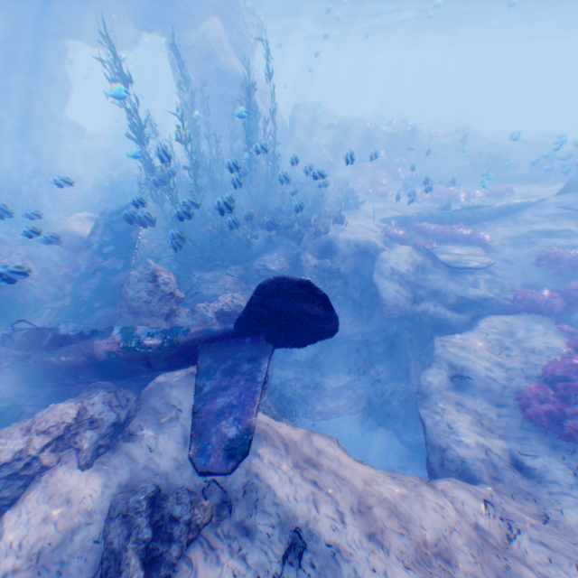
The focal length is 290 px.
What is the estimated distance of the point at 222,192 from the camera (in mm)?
17609

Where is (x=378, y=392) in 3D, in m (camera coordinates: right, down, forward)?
(4.45, 5.12, 14.30)

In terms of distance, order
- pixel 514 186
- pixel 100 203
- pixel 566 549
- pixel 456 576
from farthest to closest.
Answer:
pixel 514 186 > pixel 100 203 > pixel 566 549 > pixel 456 576

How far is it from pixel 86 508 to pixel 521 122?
93.7 meters

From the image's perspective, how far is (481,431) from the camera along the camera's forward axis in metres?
7.32

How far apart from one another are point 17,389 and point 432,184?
26039 mm

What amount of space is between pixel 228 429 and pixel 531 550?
5.57 meters

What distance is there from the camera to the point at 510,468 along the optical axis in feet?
21.6

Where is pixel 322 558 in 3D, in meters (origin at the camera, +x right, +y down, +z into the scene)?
(0.48, 3.78, 4.05)

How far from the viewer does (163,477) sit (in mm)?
5230

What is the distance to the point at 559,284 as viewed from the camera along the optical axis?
10.9 meters

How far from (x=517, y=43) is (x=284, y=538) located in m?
74.8

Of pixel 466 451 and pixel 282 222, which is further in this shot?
pixel 282 222

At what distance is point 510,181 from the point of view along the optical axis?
21.5 m

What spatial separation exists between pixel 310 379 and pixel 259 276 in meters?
5.95

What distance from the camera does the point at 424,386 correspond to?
28.0 feet

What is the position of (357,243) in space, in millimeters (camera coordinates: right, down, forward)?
(3167, -2118, 13422)

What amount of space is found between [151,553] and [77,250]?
1159cm

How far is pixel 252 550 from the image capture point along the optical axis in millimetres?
4316

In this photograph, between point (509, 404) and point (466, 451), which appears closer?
point (466, 451)

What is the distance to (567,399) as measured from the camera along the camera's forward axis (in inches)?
279

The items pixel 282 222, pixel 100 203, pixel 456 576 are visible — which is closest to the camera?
pixel 456 576
